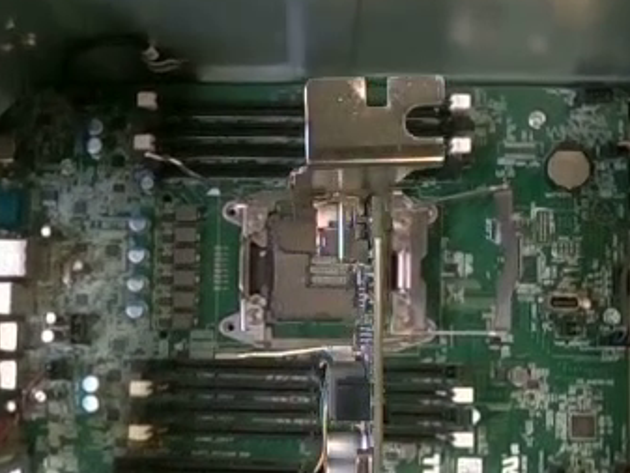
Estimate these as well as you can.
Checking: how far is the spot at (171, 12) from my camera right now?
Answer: 29.3 cm.
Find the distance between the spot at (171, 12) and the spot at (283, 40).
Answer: 5.3 cm.
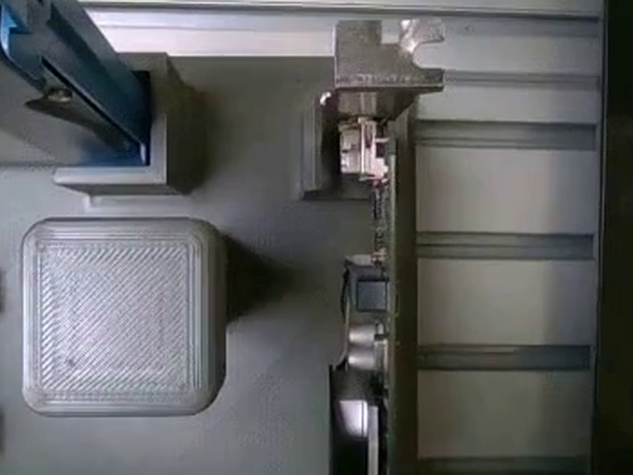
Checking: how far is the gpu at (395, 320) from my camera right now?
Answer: 16.3 cm.
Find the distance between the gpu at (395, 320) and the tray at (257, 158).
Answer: 9.8 cm.
